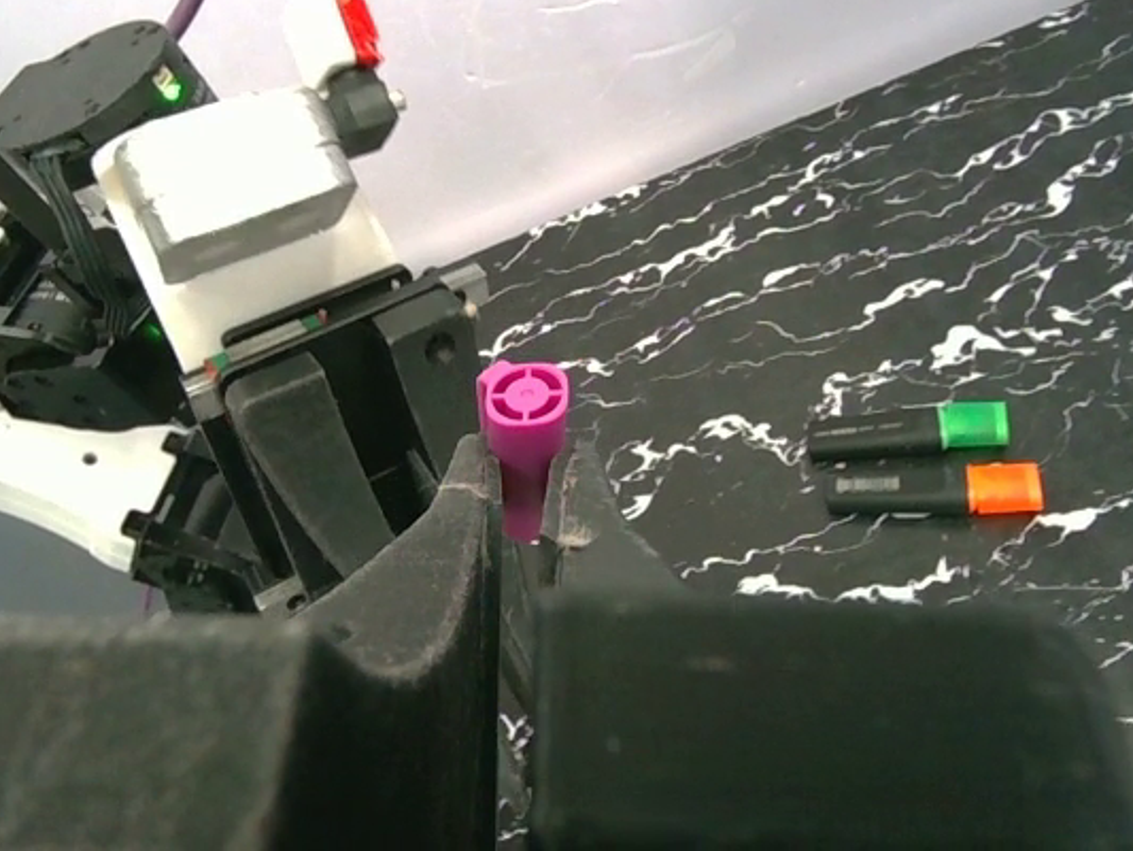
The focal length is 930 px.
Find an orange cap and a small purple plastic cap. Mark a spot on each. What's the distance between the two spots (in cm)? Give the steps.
Orange cap: pixel (1004, 488), depth: about 47.2 cm
Small purple plastic cap: pixel (523, 392), depth: about 13.0 cm
Offset in the image plane: about 23.4 cm
Depth offset = 47.2 - 13.0 = 34.2 cm
Total distance = sqrt(offset in the image plane^2 + depth offset^2) = sqrt(23.4^2 + 34.2^2) = 41.4 cm
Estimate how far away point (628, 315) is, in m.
0.646
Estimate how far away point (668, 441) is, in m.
0.570
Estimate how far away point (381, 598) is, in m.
0.082
